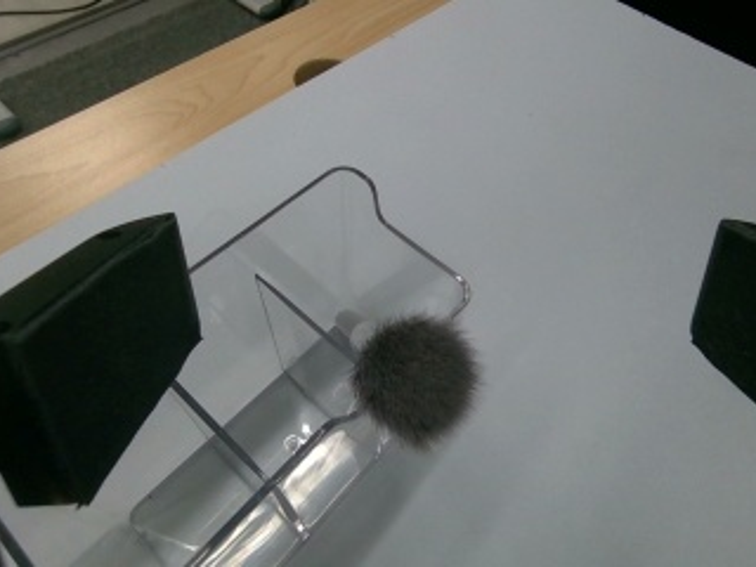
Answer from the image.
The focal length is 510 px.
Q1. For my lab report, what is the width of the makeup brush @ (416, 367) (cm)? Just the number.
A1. 2.6

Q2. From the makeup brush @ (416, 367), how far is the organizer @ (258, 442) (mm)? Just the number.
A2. 140

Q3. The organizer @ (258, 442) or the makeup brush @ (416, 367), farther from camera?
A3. organizer

